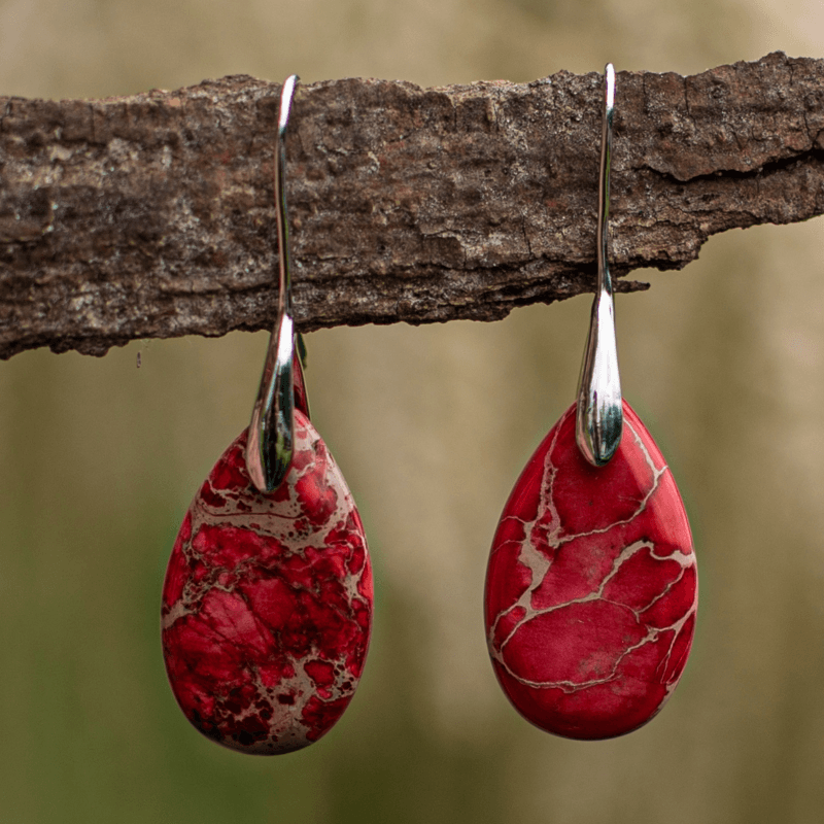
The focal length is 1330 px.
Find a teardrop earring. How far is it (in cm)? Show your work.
Location: (270, 564)
Edges: (260, 750), (296, 80)
Apparent span = sqrt((296 - 260)^2 + (750 - 80)^2) = 671 px
Actual span ≈ 5.6 cm
Distance = focal length * actual span / apparent span = 1330 * 5.6 / 671 = 11.1 cm
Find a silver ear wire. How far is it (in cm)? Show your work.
Location: (280, 349)
Edges: (268, 491), (293, 74)
Apparent span = sqrt((293 - 268)^2 + (491 - 74)^2) = 418 px
Actual span ≈ 3.4 cm
Distance = focal length * actual span / apparent span = 1330 * 3.4 / 418 = 10.8 cm
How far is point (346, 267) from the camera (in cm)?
11.0
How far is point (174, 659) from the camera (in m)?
0.11
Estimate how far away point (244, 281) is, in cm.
10.9
